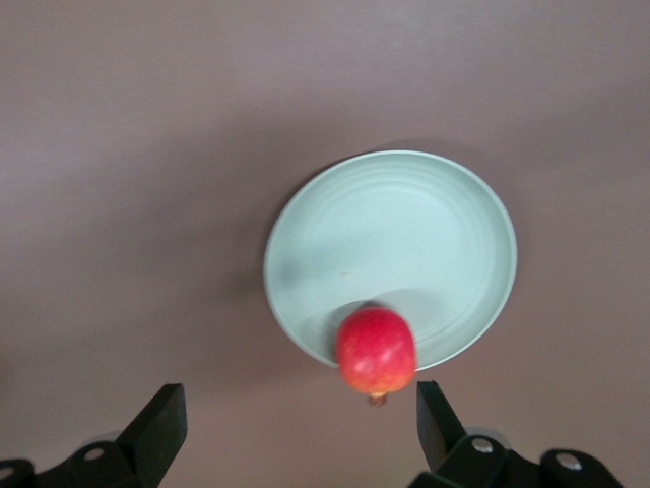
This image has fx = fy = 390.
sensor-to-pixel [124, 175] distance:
35.1cm.
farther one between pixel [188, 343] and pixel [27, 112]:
Pixel [188, 343].
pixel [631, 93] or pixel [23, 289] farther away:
Pixel [23, 289].
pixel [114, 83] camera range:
32.1cm.
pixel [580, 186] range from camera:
35.2cm.
